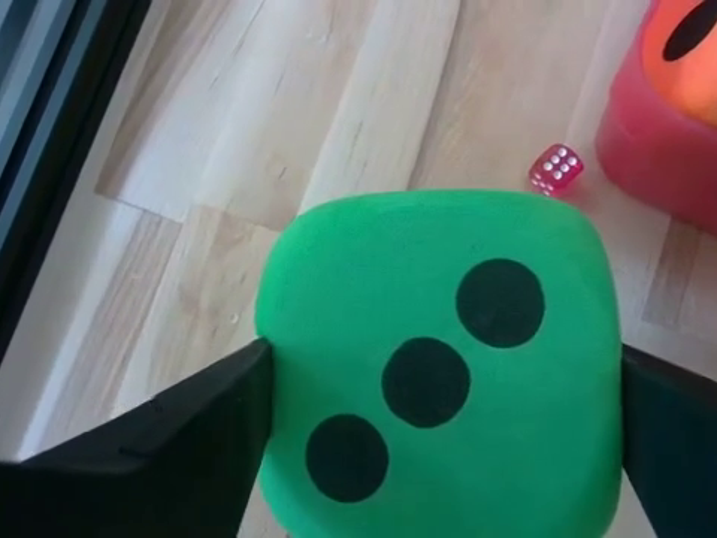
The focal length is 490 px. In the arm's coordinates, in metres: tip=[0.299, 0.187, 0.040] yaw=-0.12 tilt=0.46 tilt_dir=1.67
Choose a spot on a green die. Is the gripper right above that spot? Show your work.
Green die: at (436, 311)
Where the gripper would land: (440, 357)
Error right in the picture ≈ 0.000 m
Error up in the picture ≈ 0.010 m
Picture right, in the arm's axes = (cos(yaw), sin(yaw)) = (cos(-0.12), sin(-0.12)) = (0.993, -0.120)
Picture up, in the arm's axes = (-sin(yaw), cos(yaw)) = (0.120, 0.993)
Move = error right * picture right + error up * picture up = 0.000 * (0.993, -0.120) + 0.010 * (0.120, 0.993) = (0.001, 0.010) m
New position = tip + move = (0.299, 0.187) + (0.001, 0.010) = (0.300, 0.197) m
Distance to move = sqrt(0.001^2 + 0.010^2) = 0.010 m
Lined up (within 0.02 m)? 0.010 < 0.02, so yes
